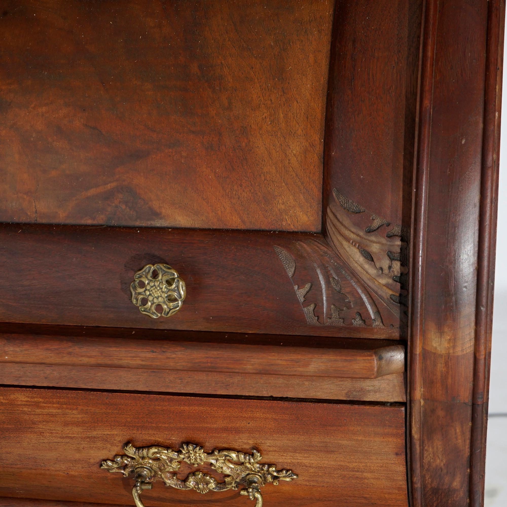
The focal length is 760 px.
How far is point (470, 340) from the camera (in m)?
0.480
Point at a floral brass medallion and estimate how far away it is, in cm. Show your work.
Pixel: (157, 290)
Endpoints: (134, 274), (181, 305)
Size in pixels = √((181 - 134)² + (305 - 274)²) = 56 px
Physical size ≈ 3.7 cm
Distance from the camera = focal length · physical size / size in pixels = 760 · 3.7 / 56 = 50.2 cm
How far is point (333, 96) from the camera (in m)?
0.499
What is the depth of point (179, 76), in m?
0.511
